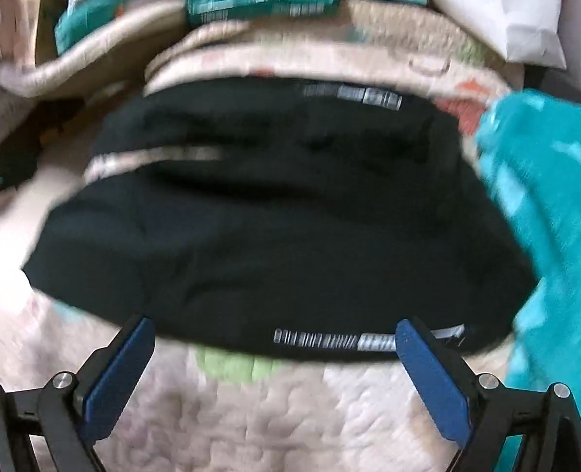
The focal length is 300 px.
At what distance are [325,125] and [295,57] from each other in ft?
0.777

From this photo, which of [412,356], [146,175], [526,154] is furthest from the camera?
[146,175]

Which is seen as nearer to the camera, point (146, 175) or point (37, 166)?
point (146, 175)

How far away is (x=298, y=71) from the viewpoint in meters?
0.397

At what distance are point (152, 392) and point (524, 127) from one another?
14.61 inches

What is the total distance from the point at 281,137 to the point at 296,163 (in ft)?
0.147

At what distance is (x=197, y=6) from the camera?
1.581 feet

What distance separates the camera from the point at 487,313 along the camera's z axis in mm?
181

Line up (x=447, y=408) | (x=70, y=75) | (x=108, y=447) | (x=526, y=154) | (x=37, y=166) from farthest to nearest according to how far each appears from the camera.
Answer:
(x=37, y=166), (x=70, y=75), (x=526, y=154), (x=108, y=447), (x=447, y=408)

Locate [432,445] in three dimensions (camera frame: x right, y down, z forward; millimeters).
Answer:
(89, 128, 135)

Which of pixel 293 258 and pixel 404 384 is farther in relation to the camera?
pixel 293 258

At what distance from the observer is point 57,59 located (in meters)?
0.489

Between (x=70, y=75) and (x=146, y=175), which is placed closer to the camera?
(x=146, y=175)

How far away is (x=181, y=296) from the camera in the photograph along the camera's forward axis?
0.206 meters

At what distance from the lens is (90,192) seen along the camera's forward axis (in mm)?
268

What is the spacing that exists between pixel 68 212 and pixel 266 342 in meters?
0.255

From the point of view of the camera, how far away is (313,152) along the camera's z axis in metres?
0.271

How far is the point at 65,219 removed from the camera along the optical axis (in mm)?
254

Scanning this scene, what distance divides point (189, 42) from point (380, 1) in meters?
0.421

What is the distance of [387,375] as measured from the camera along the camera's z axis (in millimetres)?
170

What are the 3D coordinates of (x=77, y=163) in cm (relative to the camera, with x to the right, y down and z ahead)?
(-77.0, -26.0, 86.6)

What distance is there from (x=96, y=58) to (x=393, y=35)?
0.636m

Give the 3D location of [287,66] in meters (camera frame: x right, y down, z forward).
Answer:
(-0.002, -0.261, 0.411)
